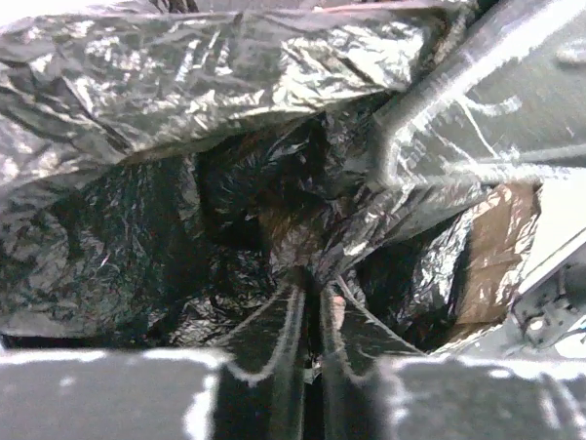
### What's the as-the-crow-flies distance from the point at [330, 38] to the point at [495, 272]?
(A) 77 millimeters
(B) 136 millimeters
B

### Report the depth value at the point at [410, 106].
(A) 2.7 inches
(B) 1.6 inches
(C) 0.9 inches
A

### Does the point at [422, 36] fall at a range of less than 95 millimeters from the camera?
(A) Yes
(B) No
A

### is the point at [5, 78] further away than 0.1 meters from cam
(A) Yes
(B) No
B

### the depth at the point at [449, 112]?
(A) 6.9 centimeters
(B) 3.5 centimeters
A

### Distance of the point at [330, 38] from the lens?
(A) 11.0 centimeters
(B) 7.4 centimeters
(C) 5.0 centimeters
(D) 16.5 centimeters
B

